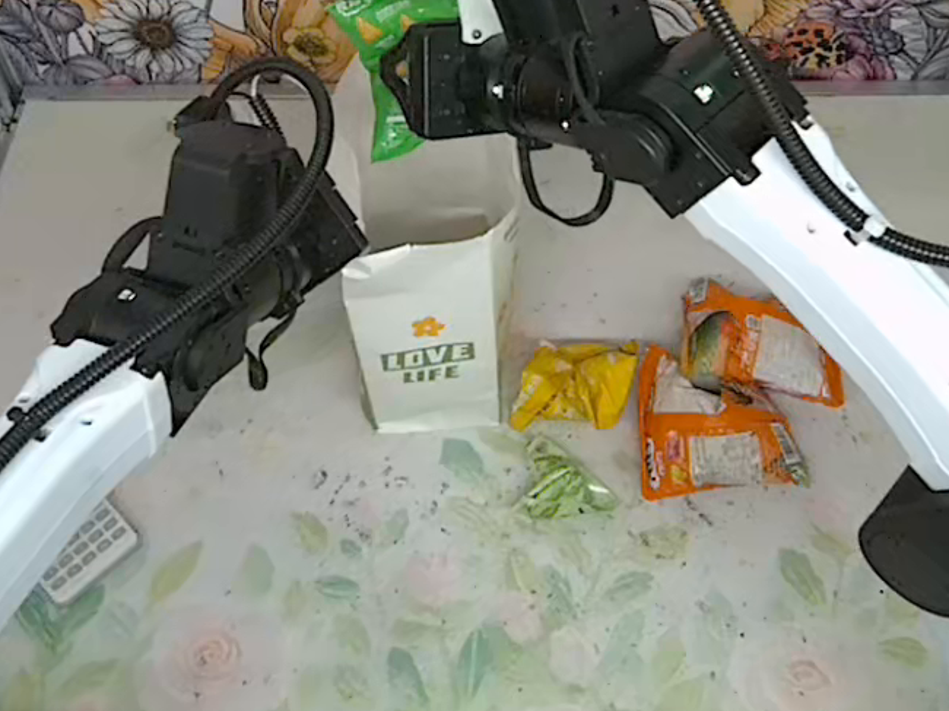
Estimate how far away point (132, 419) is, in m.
0.535
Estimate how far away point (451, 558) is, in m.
0.903
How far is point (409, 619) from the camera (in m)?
0.868
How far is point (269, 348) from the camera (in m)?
0.718
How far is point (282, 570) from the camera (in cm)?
89.3
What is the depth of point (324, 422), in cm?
98.1
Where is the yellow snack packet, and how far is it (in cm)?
(561, 383), 89.5 cm
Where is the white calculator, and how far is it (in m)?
(108, 536), 0.896 m
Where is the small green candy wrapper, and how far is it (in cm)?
(555, 485), 89.3 cm
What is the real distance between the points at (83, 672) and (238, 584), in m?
0.128
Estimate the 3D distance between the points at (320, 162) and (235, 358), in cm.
11.8
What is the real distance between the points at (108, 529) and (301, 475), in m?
0.159
